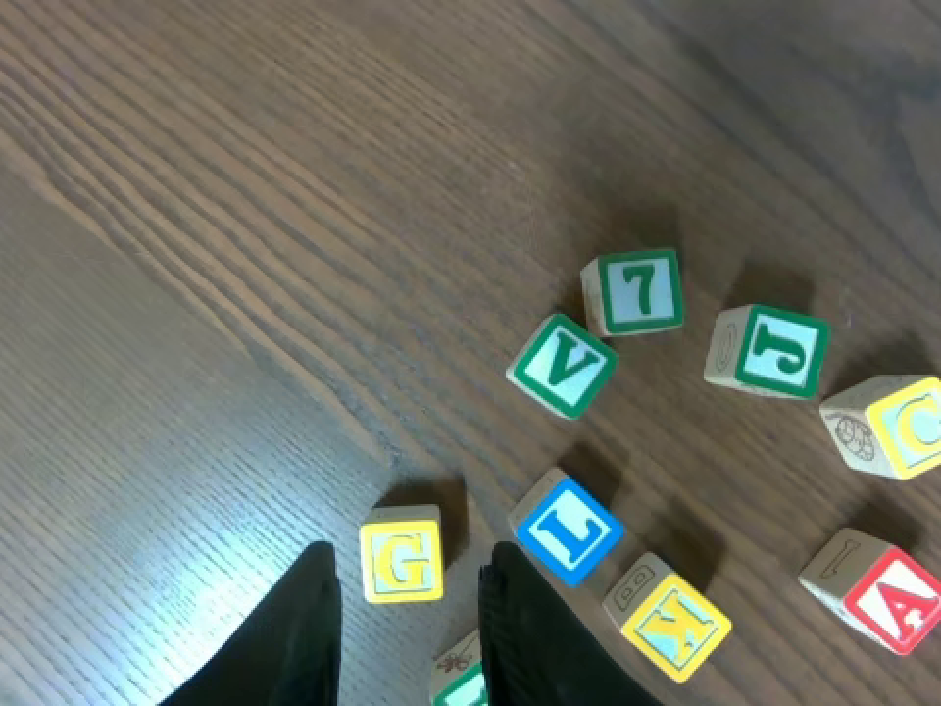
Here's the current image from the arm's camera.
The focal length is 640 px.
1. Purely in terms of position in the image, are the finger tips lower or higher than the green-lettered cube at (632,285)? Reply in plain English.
In the image, the finger tips appear lower than the green-lettered cube at (632,285).
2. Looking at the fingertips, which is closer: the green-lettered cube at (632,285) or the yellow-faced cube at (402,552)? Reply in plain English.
Of the two candidates, the green-lettered cube at (632,285) and the yellow-faced cube at (402,552), the one nearest the TCP is the yellow-faced cube.
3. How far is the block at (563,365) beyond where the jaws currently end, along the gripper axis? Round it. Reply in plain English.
The axial distance from the jaws to the block at (563,365) is 0.14 metres.
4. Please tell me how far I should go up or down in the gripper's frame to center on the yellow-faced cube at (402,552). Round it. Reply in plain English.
For the arm to point straight at the yellow-faced cube at (402,552), its up/down shift in the gripper's own frame is 0.10 metres down.
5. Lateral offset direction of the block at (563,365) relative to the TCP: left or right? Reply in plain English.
Compared with the jaws, the block at (563,365) is off to the right.
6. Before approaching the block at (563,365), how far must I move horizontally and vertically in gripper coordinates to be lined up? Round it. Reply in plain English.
The in-plane displacement from the gripper axis to the block at (563,365) amounts to 0.06 metres right and 0.04 metres down.
